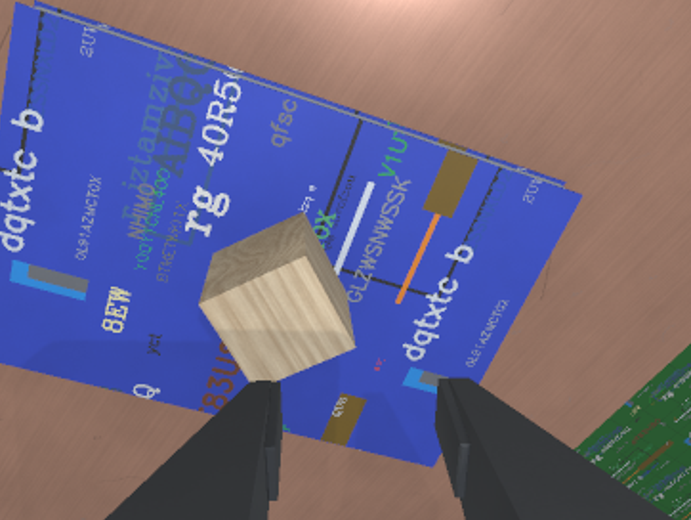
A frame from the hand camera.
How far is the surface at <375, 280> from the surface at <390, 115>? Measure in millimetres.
~65 mm

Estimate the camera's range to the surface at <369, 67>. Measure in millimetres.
~220 mm

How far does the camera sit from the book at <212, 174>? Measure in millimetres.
~215 mm

